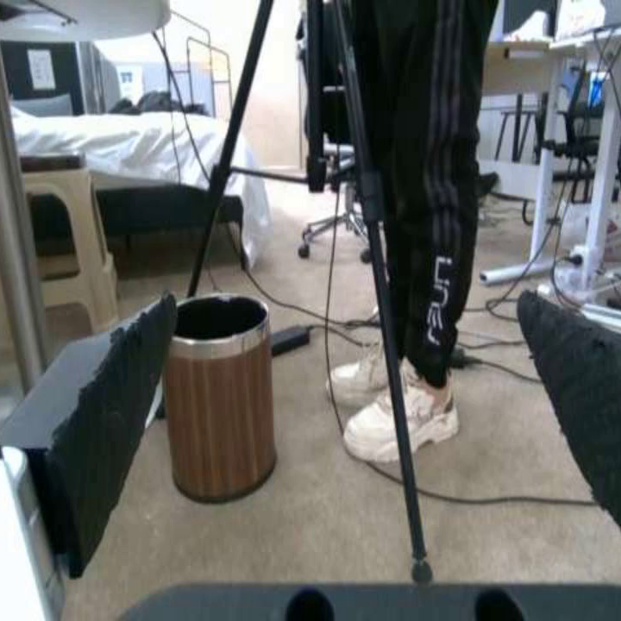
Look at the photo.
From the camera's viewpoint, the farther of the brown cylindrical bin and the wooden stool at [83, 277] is the wooden stool.
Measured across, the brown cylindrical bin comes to 0.201 meters.
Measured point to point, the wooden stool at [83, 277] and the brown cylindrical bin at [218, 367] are 0.994 meters apart.
